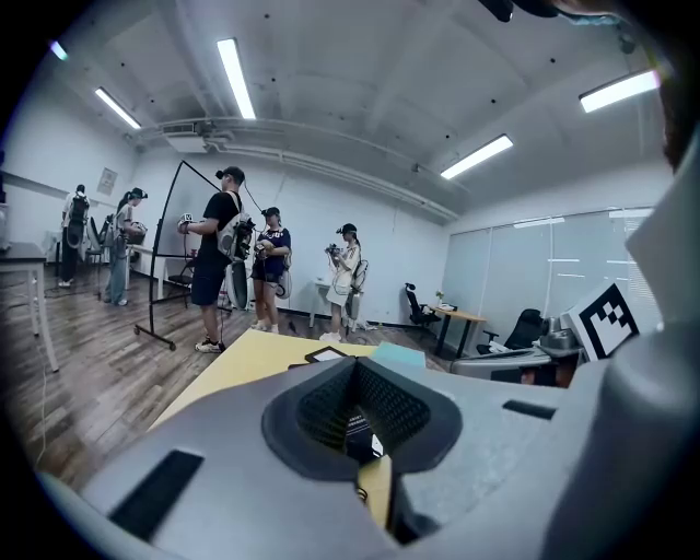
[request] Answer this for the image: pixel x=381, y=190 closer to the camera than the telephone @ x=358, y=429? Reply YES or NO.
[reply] NO.
